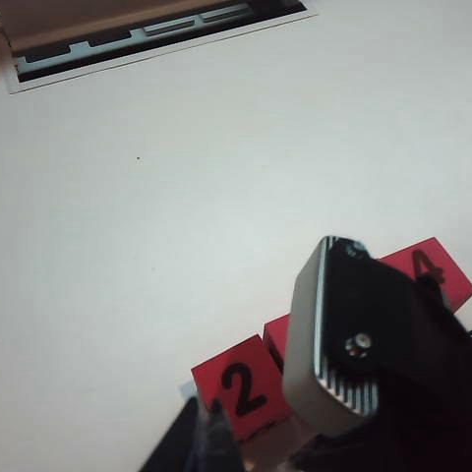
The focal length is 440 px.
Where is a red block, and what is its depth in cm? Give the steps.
Location: (243, 378)
Edges: (223, 352), (263, 428)
Span in pixels = sqrt((263 - 223)^2 + (428 - 352)^2) = 86 px
Physical span ≈ 5.2 cm
Depth = focal length * physical span / span in pixels = 440 * 5.2 / 86 = 26.6 cm
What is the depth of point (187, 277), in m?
0.38
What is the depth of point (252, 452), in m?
0.31
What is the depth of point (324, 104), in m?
0.50
